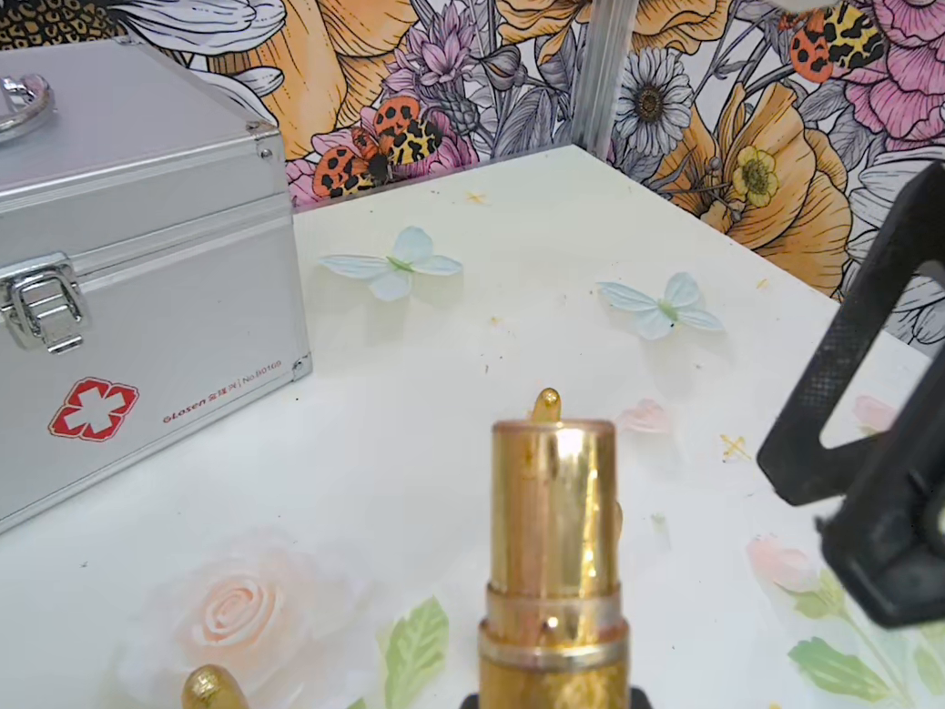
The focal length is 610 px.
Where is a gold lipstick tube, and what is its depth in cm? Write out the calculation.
Pixel: (556, 625)
Opposite edges: (480, 683), (628, 683)
Apparent span = 628 - 480 = 148 px
Actual span ≈ 1.8 cm
Depth = focal length * actual span / apparent span = 610 * 1.8 / 148 = 7.4 cm
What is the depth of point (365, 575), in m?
0.335
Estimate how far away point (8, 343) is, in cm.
27.5
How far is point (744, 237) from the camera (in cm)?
75.4
